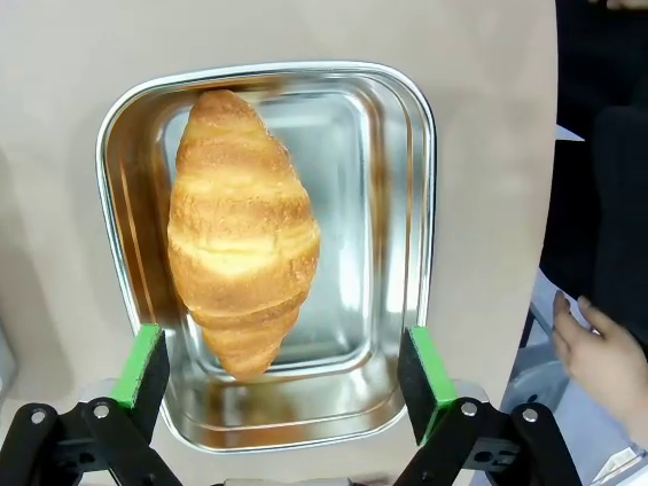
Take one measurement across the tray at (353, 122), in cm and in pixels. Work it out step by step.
Real size: about 12.8 cm
Opposite edges: (116, 266), (430, 246)
Size in pixels = sqrt((430 - 116)^2 + (266 - 246)^2) = 315 px
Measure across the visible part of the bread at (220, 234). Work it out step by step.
Real size: about 6.5 cm
Opposite edges: (168, 234), (319, 234)
Size in pixels = 319 - 168 = 151 px
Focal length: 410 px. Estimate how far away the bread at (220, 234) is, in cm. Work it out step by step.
Depth = focal length * real size / size in pixels = 410 * 6.5 / 151 = 17.6 cm
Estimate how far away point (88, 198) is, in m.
0.20
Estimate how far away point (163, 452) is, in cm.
26.5
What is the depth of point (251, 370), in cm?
20.4
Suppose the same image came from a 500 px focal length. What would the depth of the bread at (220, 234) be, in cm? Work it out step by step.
Depth = focal length * real size / size in pixels = 500 * 6.5 / 151 = 21.5 cm
